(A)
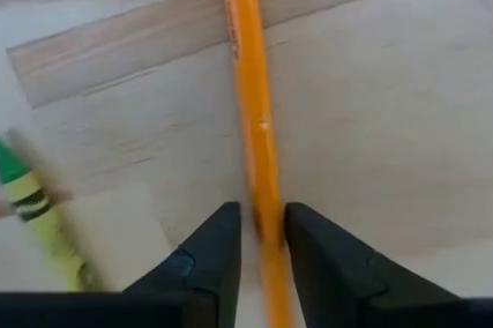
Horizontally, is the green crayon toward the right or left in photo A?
left
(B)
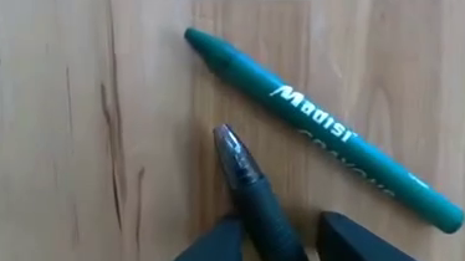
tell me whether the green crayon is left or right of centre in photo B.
right
